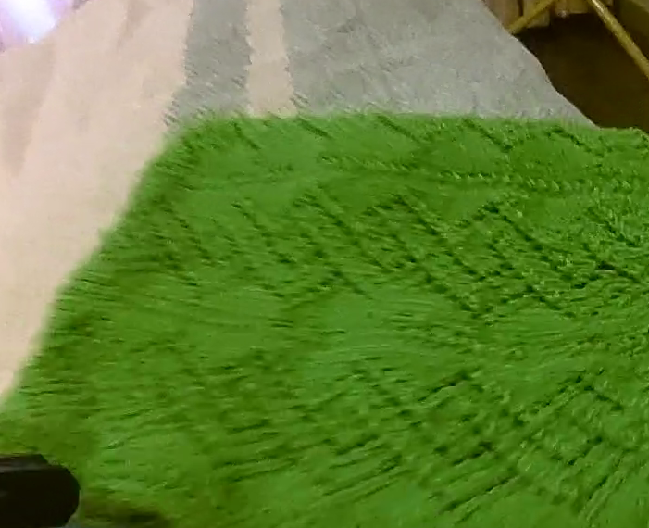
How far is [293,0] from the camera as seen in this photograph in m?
0.724

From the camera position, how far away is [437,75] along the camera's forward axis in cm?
55.3

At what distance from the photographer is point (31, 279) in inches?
19.70

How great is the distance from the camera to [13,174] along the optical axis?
0.645 metres

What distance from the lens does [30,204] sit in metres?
0.582

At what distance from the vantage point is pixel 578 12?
5.780 ft

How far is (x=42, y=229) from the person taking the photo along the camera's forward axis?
1.778 feet

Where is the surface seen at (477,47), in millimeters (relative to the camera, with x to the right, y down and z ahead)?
(126, -195, 581)

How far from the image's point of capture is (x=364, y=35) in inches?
24.66

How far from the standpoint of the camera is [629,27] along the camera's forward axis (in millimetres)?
1680
